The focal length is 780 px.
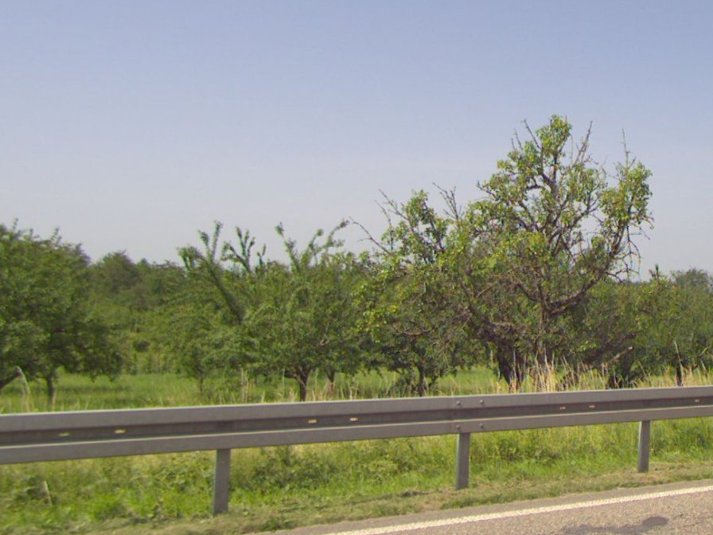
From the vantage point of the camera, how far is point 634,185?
12.0 m

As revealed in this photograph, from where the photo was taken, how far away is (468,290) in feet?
41.5

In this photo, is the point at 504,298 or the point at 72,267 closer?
the point at 504,298

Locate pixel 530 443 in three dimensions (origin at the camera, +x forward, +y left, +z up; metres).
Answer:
(8.51, -1.94, -1.88)

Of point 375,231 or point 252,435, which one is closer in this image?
point 252,435

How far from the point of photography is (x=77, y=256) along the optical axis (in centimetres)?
2182

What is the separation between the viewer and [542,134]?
12.9 meters

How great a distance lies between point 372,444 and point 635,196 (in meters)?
6.57

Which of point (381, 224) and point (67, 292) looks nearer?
point (381, 224)

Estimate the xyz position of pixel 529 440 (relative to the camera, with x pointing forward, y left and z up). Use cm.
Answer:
(845, -192, -184)

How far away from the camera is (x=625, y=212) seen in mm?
12316

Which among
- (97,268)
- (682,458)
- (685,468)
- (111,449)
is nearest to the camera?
(111,449)

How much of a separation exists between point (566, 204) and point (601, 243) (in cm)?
128

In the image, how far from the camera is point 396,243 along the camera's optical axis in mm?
13122

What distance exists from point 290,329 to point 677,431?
14.1 m

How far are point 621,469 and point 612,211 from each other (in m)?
6.11

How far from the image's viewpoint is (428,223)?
1298cm

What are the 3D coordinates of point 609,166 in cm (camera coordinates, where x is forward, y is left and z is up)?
(1246, -415, 162)

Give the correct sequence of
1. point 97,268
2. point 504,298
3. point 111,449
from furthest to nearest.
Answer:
point 97,268 > point 504,298 > point 111,449

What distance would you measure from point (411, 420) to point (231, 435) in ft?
4.69

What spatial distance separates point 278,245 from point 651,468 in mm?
17551

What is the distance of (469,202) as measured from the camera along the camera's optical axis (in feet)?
40.7

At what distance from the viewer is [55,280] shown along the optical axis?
21.0m
